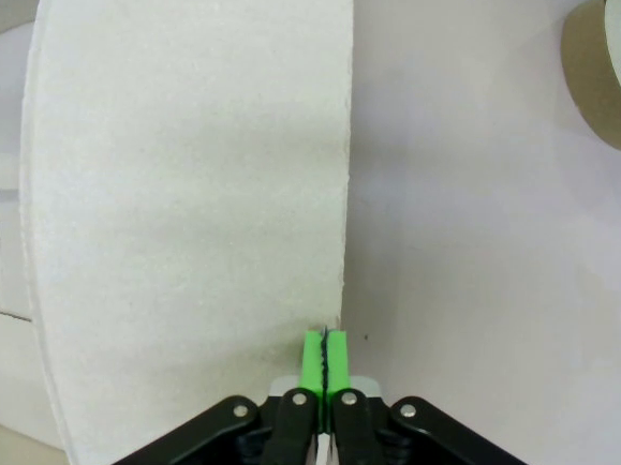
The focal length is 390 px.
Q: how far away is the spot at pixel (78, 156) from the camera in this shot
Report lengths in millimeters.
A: 109 mm
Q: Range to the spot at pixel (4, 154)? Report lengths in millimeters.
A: 205 mm
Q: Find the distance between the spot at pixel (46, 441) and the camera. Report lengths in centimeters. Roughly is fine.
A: 24 cm
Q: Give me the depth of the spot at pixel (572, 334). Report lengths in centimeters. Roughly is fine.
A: 21 cm
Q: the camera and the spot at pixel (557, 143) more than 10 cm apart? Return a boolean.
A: True
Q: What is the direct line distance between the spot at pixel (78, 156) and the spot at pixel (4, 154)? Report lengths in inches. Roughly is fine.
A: 7 in
